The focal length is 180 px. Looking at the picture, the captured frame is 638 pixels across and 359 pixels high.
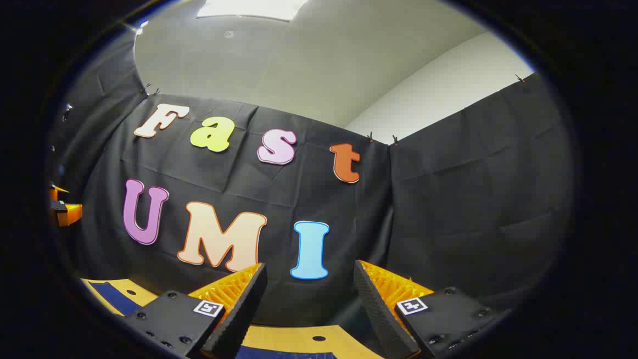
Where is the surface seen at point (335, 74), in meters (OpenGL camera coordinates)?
(0.210, 1.461, -1.789)

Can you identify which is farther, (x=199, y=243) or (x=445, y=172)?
(x=445, y=172)

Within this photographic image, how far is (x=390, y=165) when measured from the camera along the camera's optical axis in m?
1.199

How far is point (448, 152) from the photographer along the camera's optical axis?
0.791m

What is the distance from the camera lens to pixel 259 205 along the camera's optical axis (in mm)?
729

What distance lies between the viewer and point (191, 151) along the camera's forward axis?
0.706 metres

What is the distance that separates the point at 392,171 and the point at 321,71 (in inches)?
64.27

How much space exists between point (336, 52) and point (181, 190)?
2024 millimetres

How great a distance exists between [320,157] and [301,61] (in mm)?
1613

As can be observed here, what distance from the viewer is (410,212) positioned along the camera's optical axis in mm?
926

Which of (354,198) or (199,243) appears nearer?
(199,243)

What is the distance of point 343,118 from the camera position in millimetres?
2638

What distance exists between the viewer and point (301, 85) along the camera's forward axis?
2.047m

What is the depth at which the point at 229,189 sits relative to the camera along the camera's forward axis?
0.713 m

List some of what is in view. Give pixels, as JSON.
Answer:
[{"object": "table", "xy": [339, 340]}]

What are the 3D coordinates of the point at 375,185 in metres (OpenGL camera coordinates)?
(0.353, -0.039, -1.050)

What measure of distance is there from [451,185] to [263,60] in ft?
7.724

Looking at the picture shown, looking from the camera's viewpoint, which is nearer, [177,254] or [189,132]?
[177,254]
